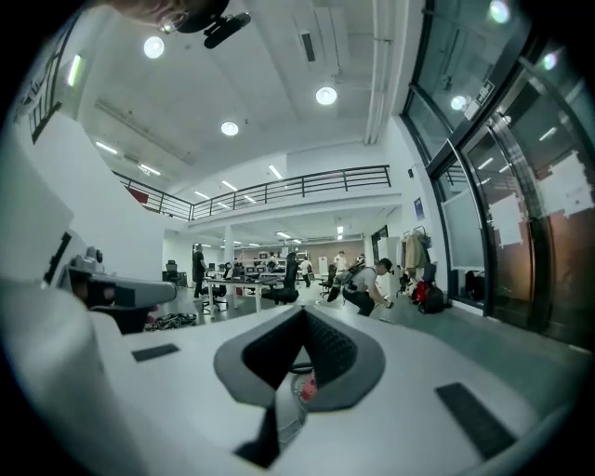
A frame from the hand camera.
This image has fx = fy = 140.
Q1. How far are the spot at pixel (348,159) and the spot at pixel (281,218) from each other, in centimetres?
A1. About 300.7 cm apart.

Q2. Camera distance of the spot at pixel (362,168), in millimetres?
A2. 3990 mm, roughly.

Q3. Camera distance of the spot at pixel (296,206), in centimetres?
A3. The depth is 413.5 cm.

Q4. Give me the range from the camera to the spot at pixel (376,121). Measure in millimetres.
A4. 3249 mm from the camera.

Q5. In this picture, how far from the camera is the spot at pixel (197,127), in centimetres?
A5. Looks like 370.7 cm.

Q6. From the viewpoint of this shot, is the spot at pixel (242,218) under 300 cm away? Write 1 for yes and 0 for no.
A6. 0

